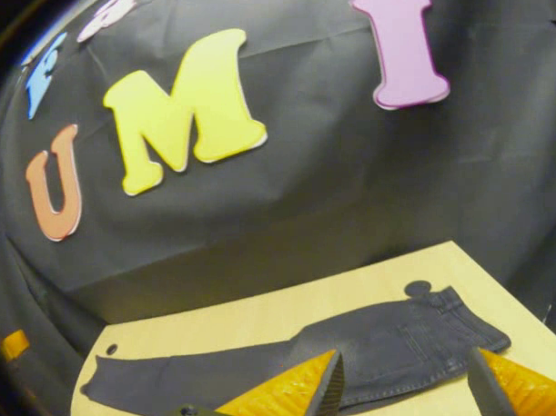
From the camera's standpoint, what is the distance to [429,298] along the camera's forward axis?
407 mm

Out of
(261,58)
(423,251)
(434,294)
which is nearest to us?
(434,294)

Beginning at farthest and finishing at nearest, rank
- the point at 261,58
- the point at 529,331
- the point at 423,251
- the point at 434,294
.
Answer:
the point at 423,251
the point at 261,58
the point at 434,294
the point at 529,331

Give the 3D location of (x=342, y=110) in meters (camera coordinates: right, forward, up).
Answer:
(0.108, 0.520, 0.211)

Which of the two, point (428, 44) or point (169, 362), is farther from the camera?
point (169, 362)

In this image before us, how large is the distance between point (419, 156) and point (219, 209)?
1.413 feet

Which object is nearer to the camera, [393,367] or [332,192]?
[393,367]

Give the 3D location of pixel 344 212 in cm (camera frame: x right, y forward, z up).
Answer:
(13.6, 58.6, -1.2)

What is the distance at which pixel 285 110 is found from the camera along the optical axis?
0.538m

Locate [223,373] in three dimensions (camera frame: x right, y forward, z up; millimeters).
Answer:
(-130, 446, -317)

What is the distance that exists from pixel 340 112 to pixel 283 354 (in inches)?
19.63

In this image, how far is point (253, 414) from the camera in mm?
83

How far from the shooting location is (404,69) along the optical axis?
479 mm

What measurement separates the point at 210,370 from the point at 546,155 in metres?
0.885

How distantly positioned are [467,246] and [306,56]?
607 mm

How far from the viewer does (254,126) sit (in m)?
0.559

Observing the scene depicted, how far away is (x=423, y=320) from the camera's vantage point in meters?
0.371

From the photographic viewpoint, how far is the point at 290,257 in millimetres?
631

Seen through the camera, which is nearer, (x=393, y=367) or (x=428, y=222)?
(x=393, y=367)

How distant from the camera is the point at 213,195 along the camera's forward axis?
24.12 inches

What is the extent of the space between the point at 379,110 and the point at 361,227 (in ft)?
0.910

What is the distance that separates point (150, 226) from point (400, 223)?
1.915ft

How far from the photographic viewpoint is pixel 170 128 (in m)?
0.592
